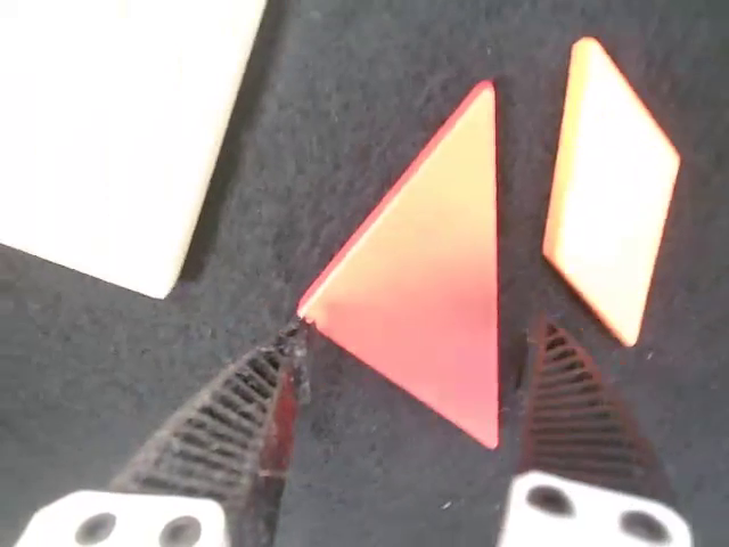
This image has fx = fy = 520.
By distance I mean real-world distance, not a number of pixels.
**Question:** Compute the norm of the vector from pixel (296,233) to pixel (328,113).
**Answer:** 30 millimetres

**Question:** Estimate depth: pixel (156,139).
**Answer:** 117 millimetres

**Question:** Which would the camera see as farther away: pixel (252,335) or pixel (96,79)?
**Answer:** pixel (252,335)

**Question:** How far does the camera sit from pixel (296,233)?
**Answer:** 128 millimetres

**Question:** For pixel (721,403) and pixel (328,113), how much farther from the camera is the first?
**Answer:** 31 millimetres

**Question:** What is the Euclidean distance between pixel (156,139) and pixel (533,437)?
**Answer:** 99 millimetres

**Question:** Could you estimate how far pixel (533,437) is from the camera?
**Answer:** 88 millimetres

